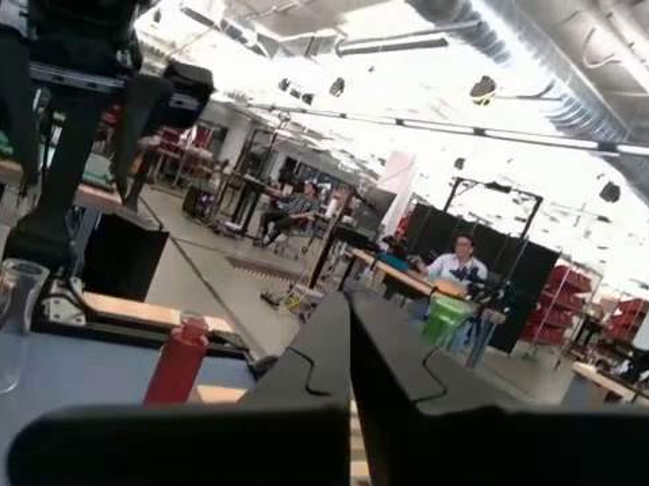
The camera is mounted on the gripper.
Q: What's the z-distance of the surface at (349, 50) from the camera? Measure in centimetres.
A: 529.1 centimetres
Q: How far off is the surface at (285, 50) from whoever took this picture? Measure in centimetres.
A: 535.7 centimetres
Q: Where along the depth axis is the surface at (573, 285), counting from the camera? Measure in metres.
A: 5.104 metres
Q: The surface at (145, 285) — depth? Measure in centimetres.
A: 294.0 centimetres
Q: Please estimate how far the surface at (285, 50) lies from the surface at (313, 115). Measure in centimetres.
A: 84.3 centimetres
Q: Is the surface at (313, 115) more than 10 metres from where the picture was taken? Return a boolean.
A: false
